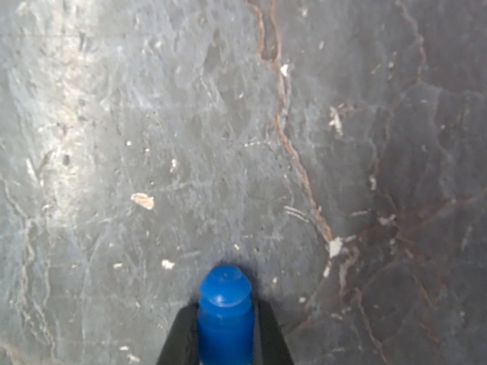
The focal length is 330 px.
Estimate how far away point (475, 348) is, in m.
0.098
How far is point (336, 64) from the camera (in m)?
0.083
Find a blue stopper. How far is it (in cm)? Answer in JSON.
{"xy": [227, 315], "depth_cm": 8.7}
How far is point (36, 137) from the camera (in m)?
0.089
